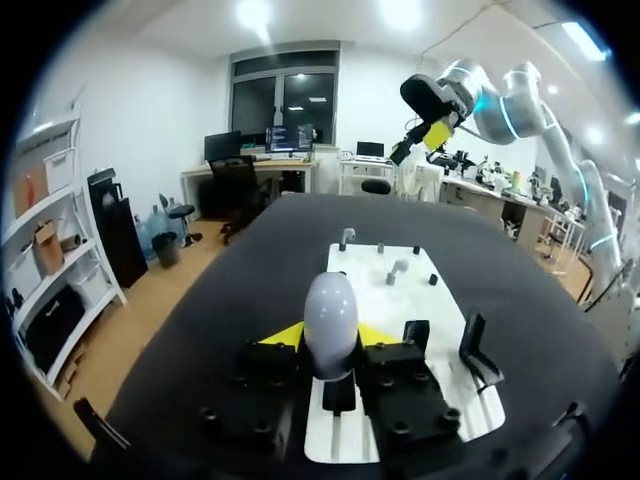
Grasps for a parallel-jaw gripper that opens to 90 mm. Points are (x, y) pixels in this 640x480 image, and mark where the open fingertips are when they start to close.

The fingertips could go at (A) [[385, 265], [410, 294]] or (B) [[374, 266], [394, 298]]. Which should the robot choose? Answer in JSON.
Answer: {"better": "A", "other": "slips"}

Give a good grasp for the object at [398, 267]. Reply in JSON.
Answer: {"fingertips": [[371, 275], [419, 282]]}

